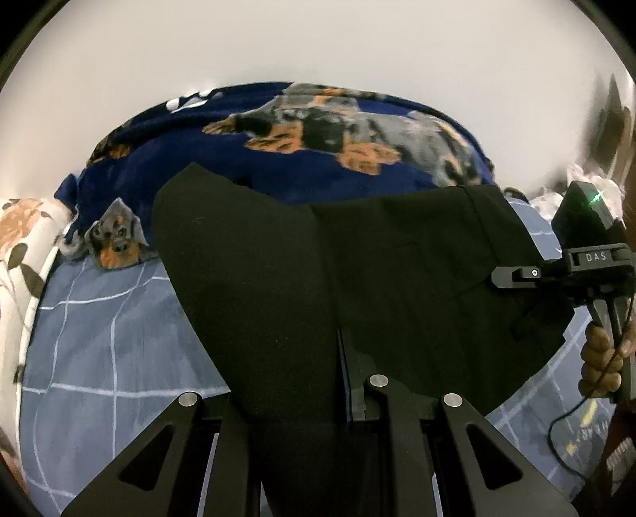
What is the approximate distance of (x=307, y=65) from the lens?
28.3 centimetres

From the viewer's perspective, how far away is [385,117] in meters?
0.299

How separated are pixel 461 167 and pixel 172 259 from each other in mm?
392

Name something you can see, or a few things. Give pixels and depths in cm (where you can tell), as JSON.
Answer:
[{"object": "dark blue dog-print blanket", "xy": [318, 131], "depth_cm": 25.5}, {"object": "floral pillow", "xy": [24, 239]}, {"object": "cable", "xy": [549, 440]}, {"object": "pants", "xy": [358, 278], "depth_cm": 15.8}, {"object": "blue checked bed sheet", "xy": [99, 338]}]

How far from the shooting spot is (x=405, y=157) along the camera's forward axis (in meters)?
0.270

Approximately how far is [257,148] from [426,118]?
29.4 cm

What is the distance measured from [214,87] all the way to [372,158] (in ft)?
0.870

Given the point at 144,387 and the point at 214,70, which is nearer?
the point at 144,387

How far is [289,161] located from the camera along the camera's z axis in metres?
0.238

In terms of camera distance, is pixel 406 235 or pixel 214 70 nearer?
pixel 406 235

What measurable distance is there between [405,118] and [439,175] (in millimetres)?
110

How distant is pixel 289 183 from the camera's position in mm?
242

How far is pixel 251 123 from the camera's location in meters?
0.240

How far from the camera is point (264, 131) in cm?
23.9

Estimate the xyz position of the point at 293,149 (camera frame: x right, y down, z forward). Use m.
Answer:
(-0.027, -0.129, 0.241)

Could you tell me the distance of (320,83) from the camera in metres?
0.311

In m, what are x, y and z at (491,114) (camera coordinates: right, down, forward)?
(0.438, -0.390, 0.406)

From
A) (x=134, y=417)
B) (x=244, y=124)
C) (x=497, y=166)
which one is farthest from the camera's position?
(x=497, y=166)
